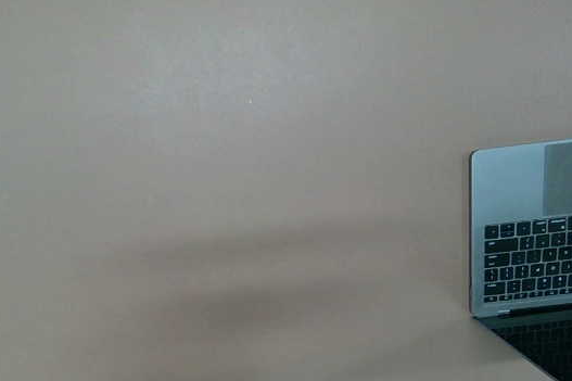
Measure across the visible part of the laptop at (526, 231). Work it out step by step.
Actual size ≈ 24.1 cm
Endpoints: (526, 144), (526, 357)
Apparent size = 357 - 144 = 213 px
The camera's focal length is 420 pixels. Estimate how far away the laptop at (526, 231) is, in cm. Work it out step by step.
Distance from the camera = focal length · actual size / apparent size = 420 · 24.1 / 213 = 47.5 cm
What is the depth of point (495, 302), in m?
0.53
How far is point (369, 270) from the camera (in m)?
0.52
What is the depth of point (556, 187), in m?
0.49
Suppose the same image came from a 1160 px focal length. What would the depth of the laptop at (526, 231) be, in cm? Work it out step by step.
Distance from the camera = focal length · actual size / apparent size = 1160 · 24.1 / 213 = 131.2 cm
